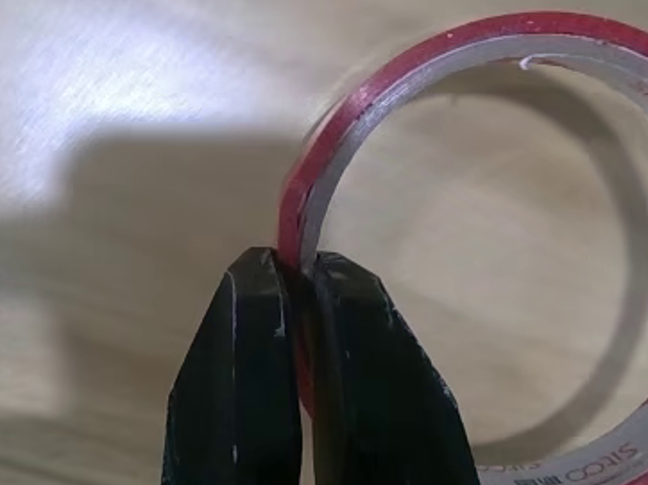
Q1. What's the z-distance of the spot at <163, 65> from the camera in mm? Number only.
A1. 139

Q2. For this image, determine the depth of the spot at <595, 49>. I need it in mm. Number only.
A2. 132

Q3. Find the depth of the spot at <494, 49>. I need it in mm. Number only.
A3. 130

